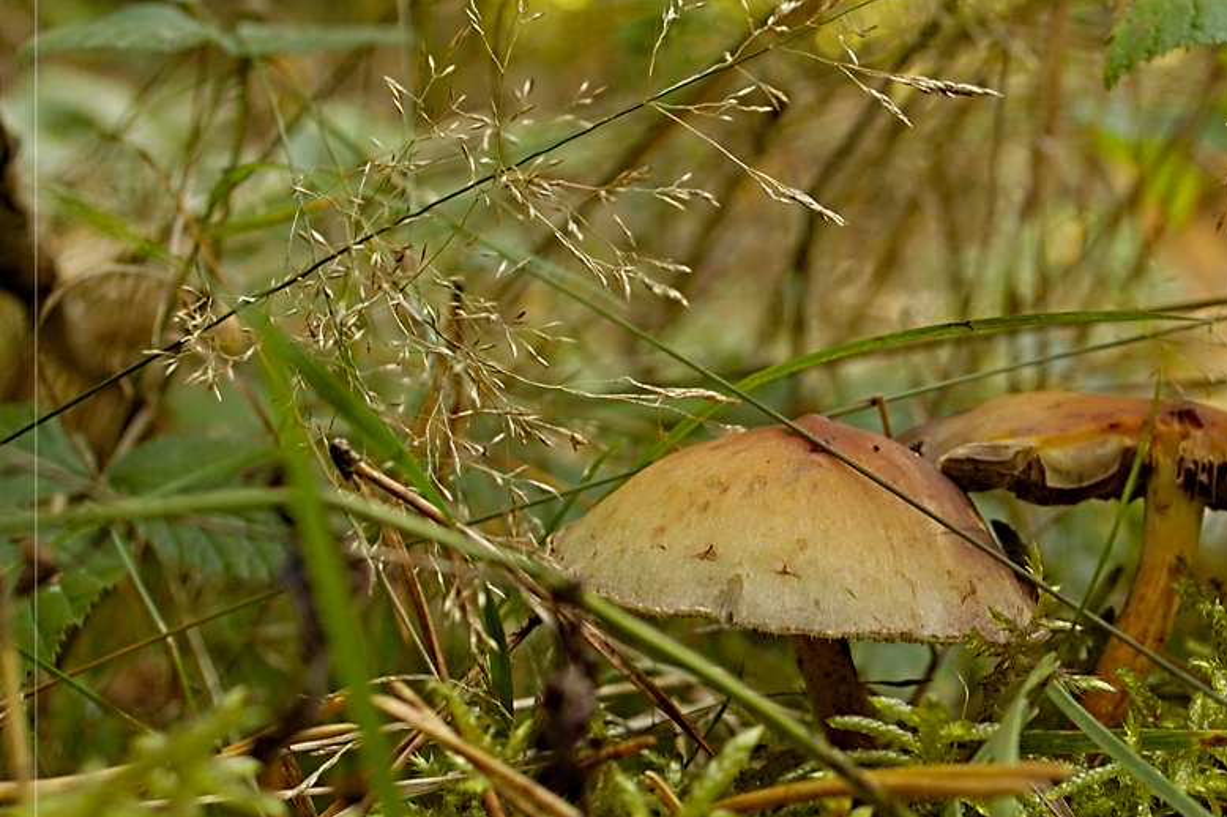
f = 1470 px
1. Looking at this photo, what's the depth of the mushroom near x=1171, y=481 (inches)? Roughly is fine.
Approx. 8in
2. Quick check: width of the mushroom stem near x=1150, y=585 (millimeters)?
Approx. 7mm
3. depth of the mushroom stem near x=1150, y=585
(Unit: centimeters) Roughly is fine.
Approx. 19cm
